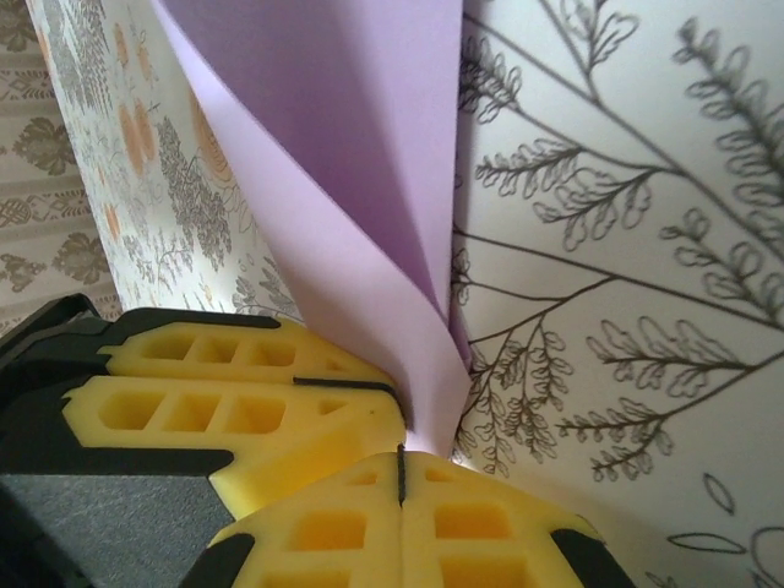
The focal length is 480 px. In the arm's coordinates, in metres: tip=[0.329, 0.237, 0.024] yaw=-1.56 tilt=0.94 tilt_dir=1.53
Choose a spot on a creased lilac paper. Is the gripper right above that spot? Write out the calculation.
Creased lilac paper: at (327, 97)
Spot straight below the gripper: (442, 453)
Gap right in the picture ≈ -0.021 m
Gap up in the picture ≈ 0.069 m
Picture right, in the arm's axes = (cos(yaw), sin(yaw)) = (cos(-1.56), sin(-1.56)) = (0.011, -1.000)
Picture up, in the arm's axes = (-sin(yaw), cos(yaw)) = (1.000, 0.011)
Move = gap right * picture right + gap up * picture up = -0.021 * (0.011, -1.000) + 0.069 * (1.000, 0.011) = (0.069, 0.022) m
Goal = tip + move = (0.329, 0.237) + (0.069, 0.022) = (0.398, 0.259) m
Length of the move = sqrt(0.069^2 + 0.022^2) = 0.072 m
Lined up (within 0.02 m)? 0.072 >= 0.02, so no
